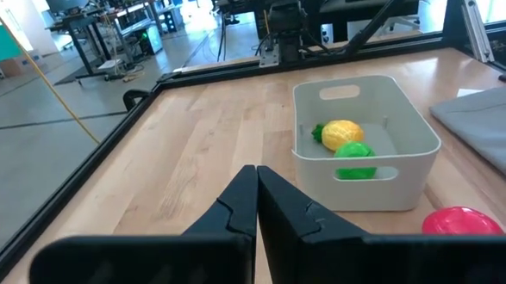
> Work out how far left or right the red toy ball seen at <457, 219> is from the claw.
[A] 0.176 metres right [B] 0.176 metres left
[A] 0.176 metres right
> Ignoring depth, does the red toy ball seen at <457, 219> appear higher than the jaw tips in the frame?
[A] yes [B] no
[B] no
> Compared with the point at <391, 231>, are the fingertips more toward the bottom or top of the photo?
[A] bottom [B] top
[B] top
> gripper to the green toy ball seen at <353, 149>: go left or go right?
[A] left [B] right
[B] right
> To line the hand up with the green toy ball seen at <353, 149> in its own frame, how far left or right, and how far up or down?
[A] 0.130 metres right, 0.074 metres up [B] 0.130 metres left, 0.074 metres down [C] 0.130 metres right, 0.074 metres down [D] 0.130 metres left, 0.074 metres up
[C] 0.130 metres right, 0.074 metres down
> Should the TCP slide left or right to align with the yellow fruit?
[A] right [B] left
[A] right
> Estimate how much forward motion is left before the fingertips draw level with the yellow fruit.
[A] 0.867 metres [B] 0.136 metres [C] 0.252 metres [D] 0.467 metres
[C] 0.252 metres
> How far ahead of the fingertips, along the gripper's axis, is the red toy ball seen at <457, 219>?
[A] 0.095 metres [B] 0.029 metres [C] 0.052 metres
[A] 0.095 metres
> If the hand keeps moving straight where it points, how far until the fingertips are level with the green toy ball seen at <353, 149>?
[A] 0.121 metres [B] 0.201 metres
[B] 0.201 metres
